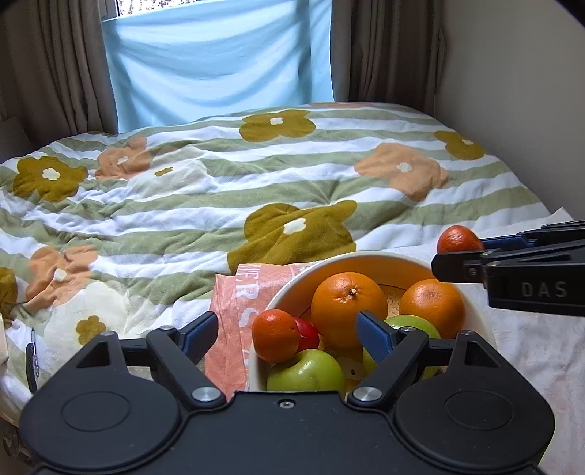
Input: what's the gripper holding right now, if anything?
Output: it's holding a small round orange-red fruit.
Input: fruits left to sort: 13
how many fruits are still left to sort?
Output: there are 13 fruits left to sort.
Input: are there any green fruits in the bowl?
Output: yes, there are
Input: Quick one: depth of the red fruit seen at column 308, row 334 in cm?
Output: 19.1
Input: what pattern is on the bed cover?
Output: wavy stripes and big flowers
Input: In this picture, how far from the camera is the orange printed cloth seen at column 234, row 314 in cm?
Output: 23.4
